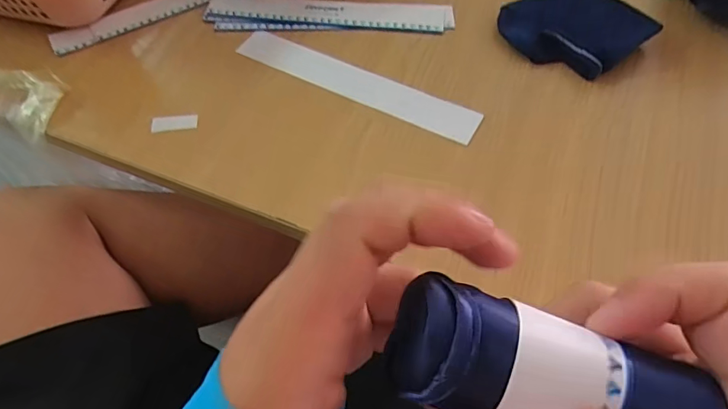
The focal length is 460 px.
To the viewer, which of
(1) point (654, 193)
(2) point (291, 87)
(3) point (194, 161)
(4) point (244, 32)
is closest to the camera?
(1) point (654, 193)

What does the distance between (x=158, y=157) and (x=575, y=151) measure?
0.993 ft

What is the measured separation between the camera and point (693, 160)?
1.041 feet

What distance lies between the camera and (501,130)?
0.349 metres

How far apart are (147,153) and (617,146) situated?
34.1cm

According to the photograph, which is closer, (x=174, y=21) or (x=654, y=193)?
(x=654, y=193)

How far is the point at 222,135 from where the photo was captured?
1.153ft

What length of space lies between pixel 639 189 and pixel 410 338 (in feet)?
0.771

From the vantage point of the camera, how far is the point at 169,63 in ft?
1.306

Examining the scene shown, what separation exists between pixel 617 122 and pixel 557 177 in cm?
7.1

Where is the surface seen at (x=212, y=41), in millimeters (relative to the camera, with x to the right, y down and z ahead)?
(-134, -144, 409)

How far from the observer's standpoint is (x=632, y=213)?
299 mm

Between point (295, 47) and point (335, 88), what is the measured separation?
0.207ft

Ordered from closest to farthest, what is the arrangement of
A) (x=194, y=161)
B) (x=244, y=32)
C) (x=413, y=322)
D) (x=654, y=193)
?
(x=413, y=322)
(x=654, y=193)
(x=194, y=161)
(x=244, y=32)

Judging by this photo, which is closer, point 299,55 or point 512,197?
point 512,197

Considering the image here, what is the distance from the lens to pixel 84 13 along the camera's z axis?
41.3cm

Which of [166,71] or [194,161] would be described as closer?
[194,161]

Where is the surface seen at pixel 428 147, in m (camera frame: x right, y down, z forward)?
(0.048, -0.043, 0.347)

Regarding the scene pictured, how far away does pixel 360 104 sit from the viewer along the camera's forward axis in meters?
0.366

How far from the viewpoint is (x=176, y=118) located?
36.1cm

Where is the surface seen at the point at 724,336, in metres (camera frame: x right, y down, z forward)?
(0.106, 0.039, 0.136)

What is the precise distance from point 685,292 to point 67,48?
1.555ft

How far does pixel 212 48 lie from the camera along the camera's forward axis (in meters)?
0.403
